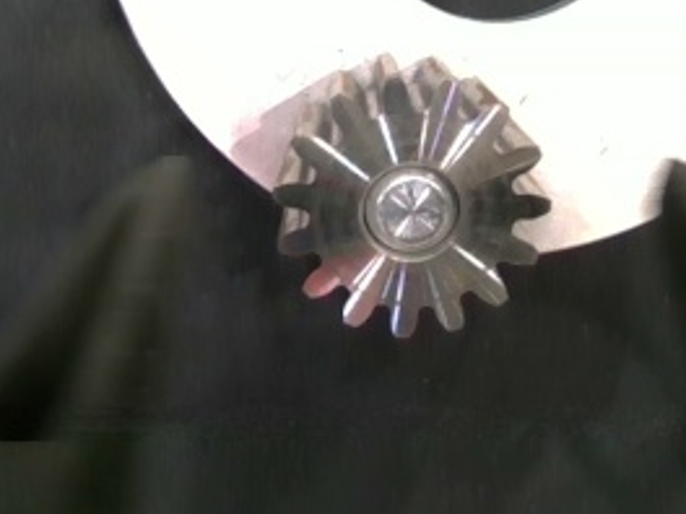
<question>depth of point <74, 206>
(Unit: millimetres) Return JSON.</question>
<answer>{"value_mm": 163}</answer>
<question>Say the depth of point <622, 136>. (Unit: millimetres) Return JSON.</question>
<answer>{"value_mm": 149}</answer>
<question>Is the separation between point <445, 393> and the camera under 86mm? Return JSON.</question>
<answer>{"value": false}</answer>
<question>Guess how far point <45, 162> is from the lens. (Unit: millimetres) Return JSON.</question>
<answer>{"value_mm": 160}</answer>
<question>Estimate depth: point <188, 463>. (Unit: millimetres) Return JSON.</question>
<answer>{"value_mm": 184}</answer>
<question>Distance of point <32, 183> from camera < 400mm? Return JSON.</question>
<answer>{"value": true}</answer>
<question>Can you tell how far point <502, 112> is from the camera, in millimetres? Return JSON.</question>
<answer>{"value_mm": 116}</answer>
